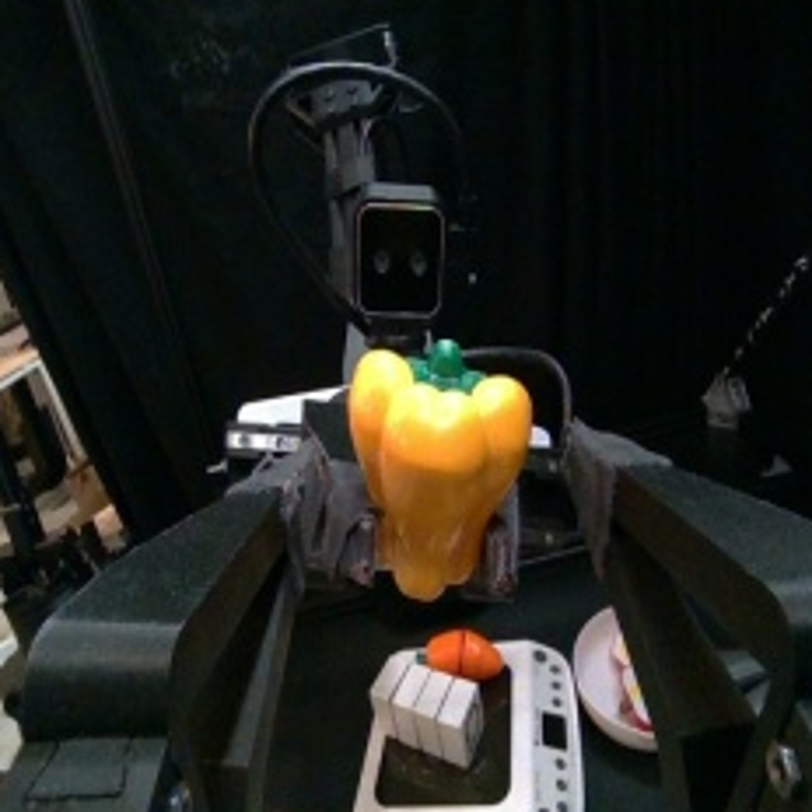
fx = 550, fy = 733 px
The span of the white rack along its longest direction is 10 centimeters.
